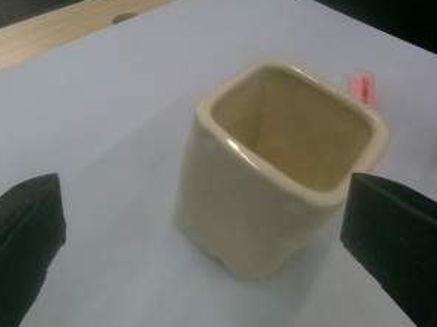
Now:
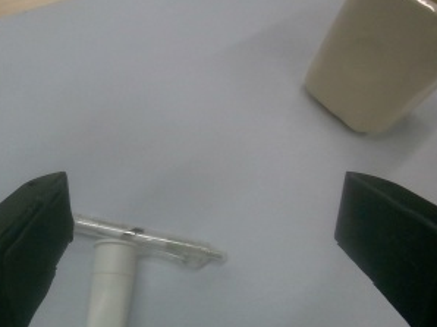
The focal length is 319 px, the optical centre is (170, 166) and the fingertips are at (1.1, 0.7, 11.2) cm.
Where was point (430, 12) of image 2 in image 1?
[274, 185]
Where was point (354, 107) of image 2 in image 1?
[227, 256]
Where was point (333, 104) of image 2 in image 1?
[208, 247]
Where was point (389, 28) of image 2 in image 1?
[235, 189]
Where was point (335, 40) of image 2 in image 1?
[186, 183]
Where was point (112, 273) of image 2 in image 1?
out of view
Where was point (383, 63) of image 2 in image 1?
[241, 223]
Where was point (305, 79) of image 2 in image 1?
[174, 211]
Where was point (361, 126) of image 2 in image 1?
[239, 273]
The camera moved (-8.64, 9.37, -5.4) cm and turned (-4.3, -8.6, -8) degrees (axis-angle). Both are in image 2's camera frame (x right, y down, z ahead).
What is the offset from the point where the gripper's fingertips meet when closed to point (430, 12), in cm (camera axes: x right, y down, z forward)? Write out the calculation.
Same point in image 1: (274, 185)
Lens distortion: small
Without the rotation = (274, 185) rotated by (4.3, 8.6, 8) degrees = (327, 180)
Shift in y = 180 − 12 = 168 px
Pixels from centre = 180 − 166 = 14 px
Depth = (focal length × move down − pixels from centre × move ahead) ÷ shift = (319 × 9.37 − 14 × (-5.4)) ÷ 168 = (2989.03 − (-75.6)) ÷ 168 = 3064.63 ÷ 168 = 18.2 cm
Right of the camera ≈ 15.0 cm
Down from the camera ≈ -8.9 cm
From the fingertips = (right, down, depth) − fingertips = (15.0, -8.9, 18.2) − (1.1, 0.7, 11.2) = (13.9, -9.6, 7.0) cm
Is that point where the fingertips would close? no
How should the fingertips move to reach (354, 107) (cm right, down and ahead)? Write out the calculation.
Same point in image 1: (227, 256)
Lens distortion: small
Without the rotation = (227, 256) rotated by (4.3, 8.6, 8) degrees = (265, 244)
Shift in y = 244 − 107 = 137 px
Pixels from centre = 244 − 166 = 78 px
Depth = (focal length × move down − pixels from centre × move ahead) ÷ shift = (319 × 9.37 − 78 × (-5.4)) ÷ 137 = (2989.03 − (-421.2)) ÷ 137 = 3410.23 ÷ 137 = 24.9 cm
Right of the camera = (x − centre x) × depth ÷ focal length = (354 − 170) × 24.9 ÷ 319 = 14.4 cm
Down from the camera = (y − centre y) × depth ÷ focal length = (107 − 166) × 24.9 ÷ 319 = -4.6 cm
From the fingertips = (right, down, depth) − fingertips = (14.4, -4.6, 24.9) − (1.1, 0.7, 11.2) = (13.3, -5.3, 13.7) cm
Is that point where the fingertips would close? no
